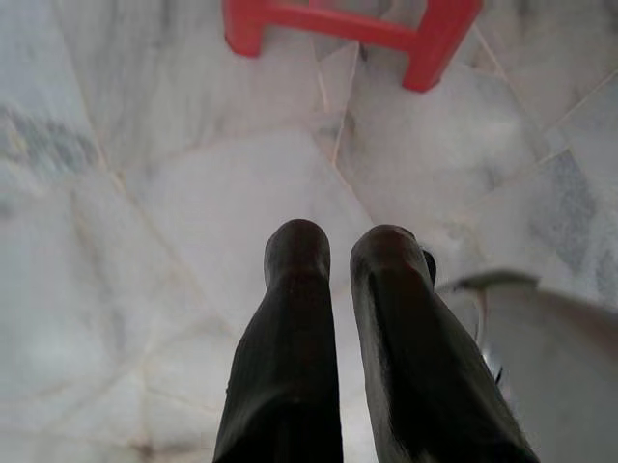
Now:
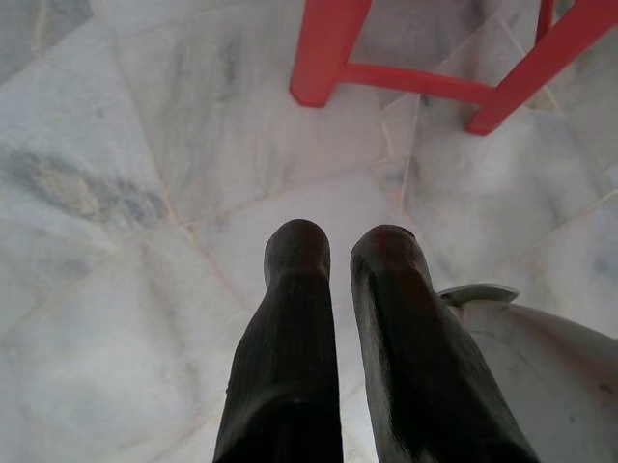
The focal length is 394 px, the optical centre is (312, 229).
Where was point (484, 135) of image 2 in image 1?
[421, 92]
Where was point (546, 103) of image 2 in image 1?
[486, 63]
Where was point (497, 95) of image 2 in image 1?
[420, 40]
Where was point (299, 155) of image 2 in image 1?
[233, 105]
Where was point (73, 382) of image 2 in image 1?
out of view
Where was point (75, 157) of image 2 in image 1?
[4, 97]
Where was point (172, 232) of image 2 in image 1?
[101, 178]
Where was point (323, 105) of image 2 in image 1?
[258, 54]
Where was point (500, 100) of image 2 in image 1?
[424, 47]
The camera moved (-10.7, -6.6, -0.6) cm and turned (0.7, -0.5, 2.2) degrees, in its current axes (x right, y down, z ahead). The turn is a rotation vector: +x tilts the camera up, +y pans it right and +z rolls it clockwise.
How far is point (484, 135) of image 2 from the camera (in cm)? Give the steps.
Match in image 1: (421, 92)
Lens distortion: small
With the camera's turn undone = (421, 92) rotated by (-0.7, 0.5, -2.2) degrees = (419, 93)
Disparity in x = 419 - 484 = -65 px
Pixels from centre = 419 - 312 = 107 px
Depth = (focal length * move right - pixels from centre * move ahead) / disparity = (394 * (-10.7) - 107 * (-0.6)) / (-65) = (-4215.8 - (-64.2)) / (-65) = -4151.6 / (-65) = 63.9 cm
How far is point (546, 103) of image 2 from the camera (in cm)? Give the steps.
Match in image 1: (486, 63)
Lens distortion: small
With the camera's turn undone = (486, 63) rotated by (-0.7, 0.5, -2.2) degrees = (483, 61)
Disparity in x = 483 - 546 = -63 px
Pixels from centre = 483 - 312 = 171 px
Depth = (focal length * move right - pixels from centre * move ahead) / disparity = (394 * (-10.7) - 171 * (-0.6)) / (-63) = (-4215.8 - (-102.6)) / (-63) = -4113.2 / (-63) = 65.3 cm
